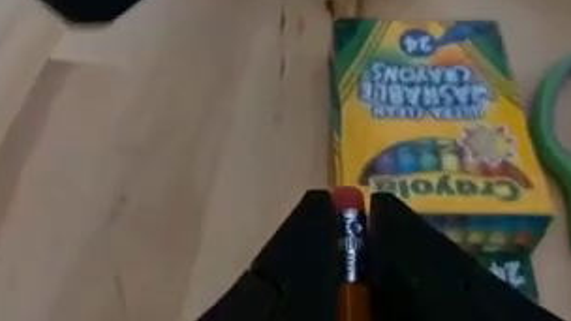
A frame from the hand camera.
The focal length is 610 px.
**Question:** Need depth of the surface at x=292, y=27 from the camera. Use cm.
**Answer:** 29.8 cm

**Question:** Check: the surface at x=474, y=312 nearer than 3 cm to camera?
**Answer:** No

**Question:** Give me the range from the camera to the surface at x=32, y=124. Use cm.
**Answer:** 26.2 cm

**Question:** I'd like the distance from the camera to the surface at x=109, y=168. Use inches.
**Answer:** 9.8 in

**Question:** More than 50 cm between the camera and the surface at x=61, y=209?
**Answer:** No

